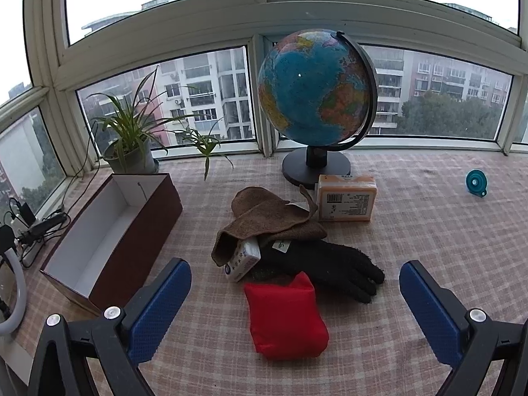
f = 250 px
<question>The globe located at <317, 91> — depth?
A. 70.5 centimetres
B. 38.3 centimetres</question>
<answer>B</answer>
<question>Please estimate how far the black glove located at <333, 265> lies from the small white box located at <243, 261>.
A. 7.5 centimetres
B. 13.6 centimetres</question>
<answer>B</answer>
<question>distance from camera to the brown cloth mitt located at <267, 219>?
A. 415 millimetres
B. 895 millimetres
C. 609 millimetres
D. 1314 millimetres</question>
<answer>A</answer>
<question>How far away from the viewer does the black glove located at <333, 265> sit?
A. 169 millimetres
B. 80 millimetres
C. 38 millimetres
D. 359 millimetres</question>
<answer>D</answer>
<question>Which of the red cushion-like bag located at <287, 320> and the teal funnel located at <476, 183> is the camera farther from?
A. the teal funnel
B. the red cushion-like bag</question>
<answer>A</answer>
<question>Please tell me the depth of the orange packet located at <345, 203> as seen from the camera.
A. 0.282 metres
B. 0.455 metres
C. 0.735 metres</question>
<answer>B</answer>
